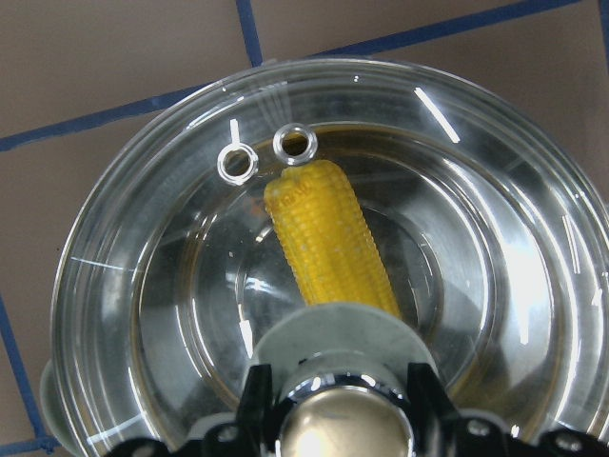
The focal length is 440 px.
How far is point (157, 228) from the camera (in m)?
0.21
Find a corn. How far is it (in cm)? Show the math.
Position in the image: (324, 235)
Opposite edges: (290, 264), (370, 232)
Size in pixels = √((370 − 290)² + (264 − 232)²) = 86 px
Physical size ≈ 4.7 cm
Distance from the camera = focal length × physical size ÷ size in pixels = 440 × 4.7 ÷ 86 = 24.0 cm
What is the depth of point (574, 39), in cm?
30.2
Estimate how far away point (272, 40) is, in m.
0.31
